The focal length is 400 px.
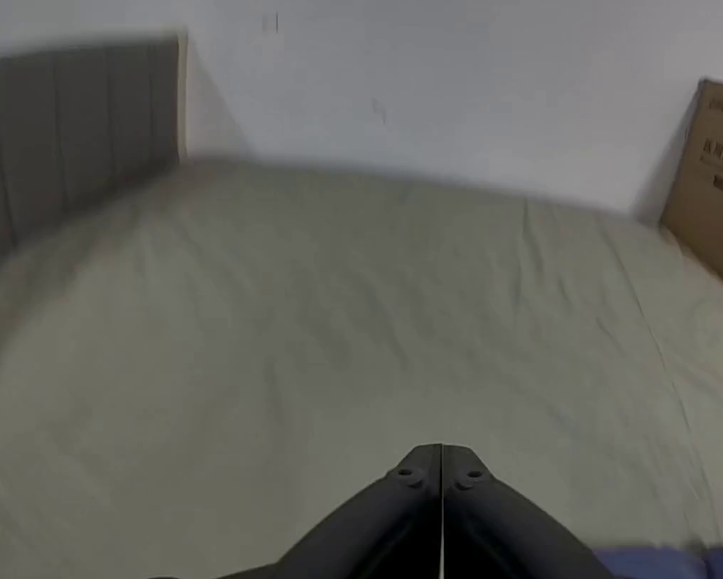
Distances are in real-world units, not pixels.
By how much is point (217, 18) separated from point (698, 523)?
4.574 ft

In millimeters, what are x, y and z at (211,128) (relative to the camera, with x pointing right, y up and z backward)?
(-459, 461, -1095)

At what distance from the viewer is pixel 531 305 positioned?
1.725 ft

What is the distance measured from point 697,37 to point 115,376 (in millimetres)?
1486

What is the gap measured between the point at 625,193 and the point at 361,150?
0.81 meters

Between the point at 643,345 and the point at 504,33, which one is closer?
the point at 643,345

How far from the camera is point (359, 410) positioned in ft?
1.18

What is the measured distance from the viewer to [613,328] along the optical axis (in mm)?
489

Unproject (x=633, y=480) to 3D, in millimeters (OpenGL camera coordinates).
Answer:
(240, -182, -283)

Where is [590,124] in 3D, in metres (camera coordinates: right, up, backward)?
(0.624, 0.467, -0.933)

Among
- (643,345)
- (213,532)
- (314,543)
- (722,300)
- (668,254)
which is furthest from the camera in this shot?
(668,254)

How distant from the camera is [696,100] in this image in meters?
0.81

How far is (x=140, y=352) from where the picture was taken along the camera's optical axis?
1.286 ft

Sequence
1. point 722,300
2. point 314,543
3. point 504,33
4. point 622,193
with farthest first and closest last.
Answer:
point 622,193, point 504,33, point 722,300, point 314,543

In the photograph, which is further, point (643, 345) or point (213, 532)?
point (643, 345)

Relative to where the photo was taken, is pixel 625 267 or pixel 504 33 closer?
pixel 625 267

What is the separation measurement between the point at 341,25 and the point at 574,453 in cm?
106.1

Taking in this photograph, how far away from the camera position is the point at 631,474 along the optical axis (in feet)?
0.95

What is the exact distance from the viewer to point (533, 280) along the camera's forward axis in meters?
0.59

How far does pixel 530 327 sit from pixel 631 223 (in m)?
0.74

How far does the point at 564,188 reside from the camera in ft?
3.42

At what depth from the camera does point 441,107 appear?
985mm

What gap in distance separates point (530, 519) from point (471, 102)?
108.0 cm
